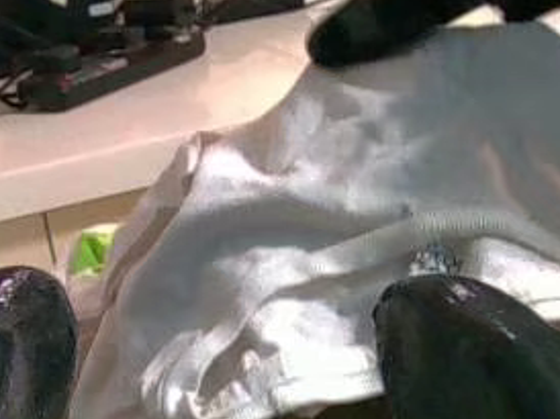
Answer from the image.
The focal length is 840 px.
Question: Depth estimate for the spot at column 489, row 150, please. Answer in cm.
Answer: 31.9

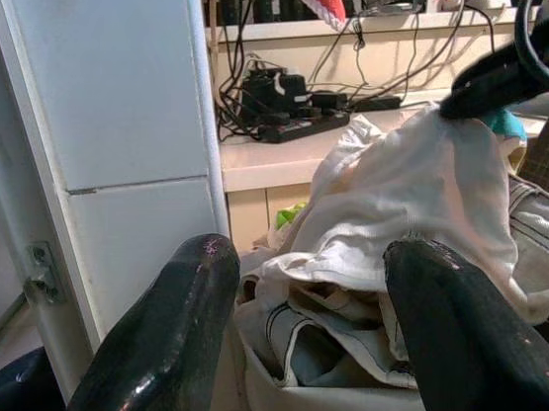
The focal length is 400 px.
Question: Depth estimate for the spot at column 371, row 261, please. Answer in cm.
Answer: 27.4

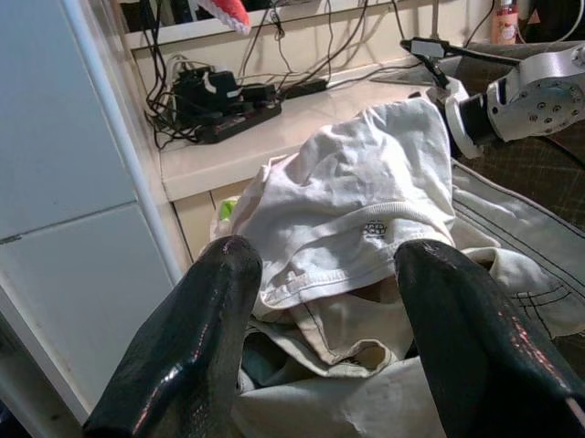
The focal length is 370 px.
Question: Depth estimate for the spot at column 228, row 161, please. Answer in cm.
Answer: 63.0

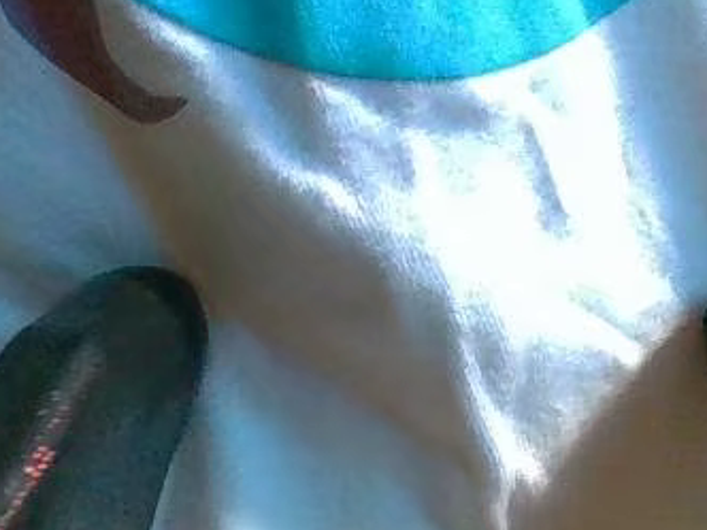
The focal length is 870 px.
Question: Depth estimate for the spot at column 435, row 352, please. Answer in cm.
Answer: 9.1

